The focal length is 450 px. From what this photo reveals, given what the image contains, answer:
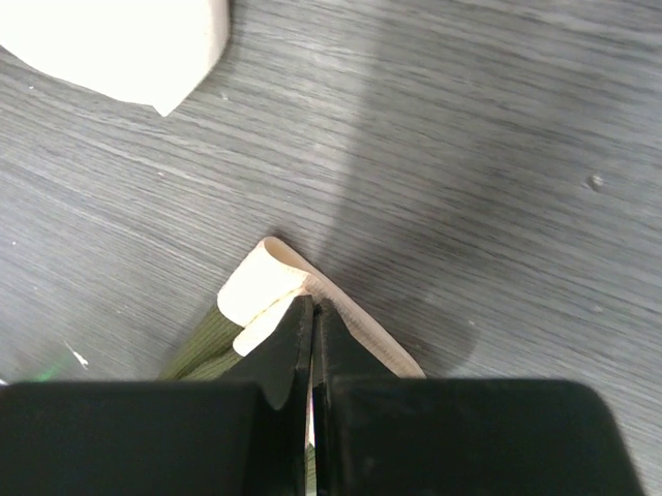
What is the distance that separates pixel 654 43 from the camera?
8.2 centimetres

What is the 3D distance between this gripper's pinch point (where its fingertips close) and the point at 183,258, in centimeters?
5.8

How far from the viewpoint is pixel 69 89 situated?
0.149 m

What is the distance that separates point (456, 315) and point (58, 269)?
19.3 cm

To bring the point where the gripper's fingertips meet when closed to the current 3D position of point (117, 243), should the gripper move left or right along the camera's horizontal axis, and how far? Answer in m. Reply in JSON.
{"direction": "left", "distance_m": 0.083}

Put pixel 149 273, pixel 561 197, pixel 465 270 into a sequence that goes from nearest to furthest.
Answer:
pixel 561 197 < pixel 465 270 < pixel 149 273

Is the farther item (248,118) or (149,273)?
(149,273)

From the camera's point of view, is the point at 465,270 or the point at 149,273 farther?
the point at 149,273

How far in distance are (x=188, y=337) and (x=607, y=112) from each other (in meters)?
0.176

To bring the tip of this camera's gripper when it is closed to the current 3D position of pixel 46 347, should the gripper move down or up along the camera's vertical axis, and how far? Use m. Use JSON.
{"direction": "down", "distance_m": 0.045}

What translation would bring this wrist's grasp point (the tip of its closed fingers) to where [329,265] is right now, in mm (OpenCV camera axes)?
(6, -14, -6)

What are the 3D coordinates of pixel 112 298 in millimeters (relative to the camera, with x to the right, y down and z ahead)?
(-105, 24, 211)

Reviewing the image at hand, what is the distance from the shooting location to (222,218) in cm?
15.2

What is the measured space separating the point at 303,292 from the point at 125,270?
0.311 ft

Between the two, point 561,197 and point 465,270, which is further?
point 465,270

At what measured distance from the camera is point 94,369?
0.266m

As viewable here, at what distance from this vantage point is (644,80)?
86 mm

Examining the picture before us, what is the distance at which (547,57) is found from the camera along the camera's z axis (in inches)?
3.54

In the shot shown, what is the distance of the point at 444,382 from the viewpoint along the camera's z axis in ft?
0.114

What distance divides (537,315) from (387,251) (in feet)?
0.145

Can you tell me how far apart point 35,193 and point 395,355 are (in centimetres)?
16.8

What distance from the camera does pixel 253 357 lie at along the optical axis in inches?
3.69

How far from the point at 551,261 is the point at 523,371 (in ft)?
0.131

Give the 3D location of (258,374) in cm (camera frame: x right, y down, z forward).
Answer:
(-1.4, 2.4, 8.4)

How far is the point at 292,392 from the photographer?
73mm

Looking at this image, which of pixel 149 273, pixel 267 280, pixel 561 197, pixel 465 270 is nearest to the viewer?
pixel 561 197

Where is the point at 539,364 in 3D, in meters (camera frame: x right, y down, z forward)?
(0.060, 0.034, 0.130)
